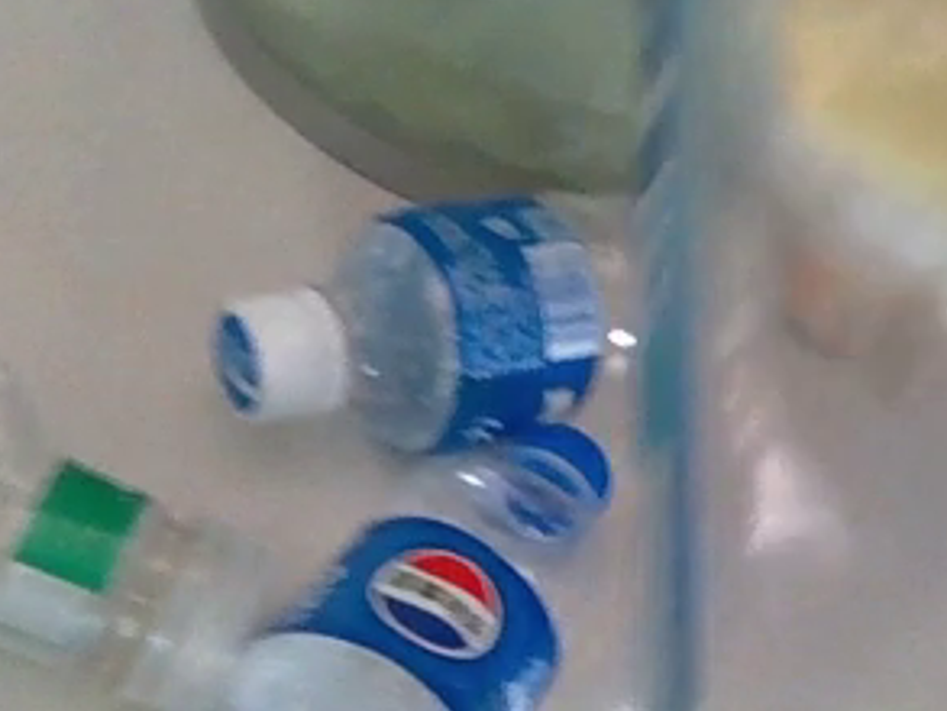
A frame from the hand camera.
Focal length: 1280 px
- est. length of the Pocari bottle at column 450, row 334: 9.7 cm
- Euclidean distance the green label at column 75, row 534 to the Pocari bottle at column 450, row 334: 9.8 cm
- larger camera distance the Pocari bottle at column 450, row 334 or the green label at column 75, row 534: The Pocari bottle
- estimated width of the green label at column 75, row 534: 1.7 cm
